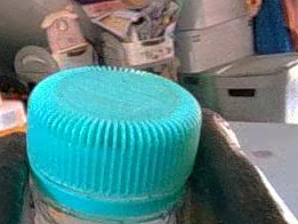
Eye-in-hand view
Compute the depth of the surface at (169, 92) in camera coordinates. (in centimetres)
8.5 cm
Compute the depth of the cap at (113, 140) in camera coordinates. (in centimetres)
6.9 cm
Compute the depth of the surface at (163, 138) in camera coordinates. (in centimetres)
7.1 cm
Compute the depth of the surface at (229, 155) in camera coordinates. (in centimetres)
8.1 cm
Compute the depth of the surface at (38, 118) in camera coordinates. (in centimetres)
7.3 cm
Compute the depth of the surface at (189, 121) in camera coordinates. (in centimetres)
7.6 cm
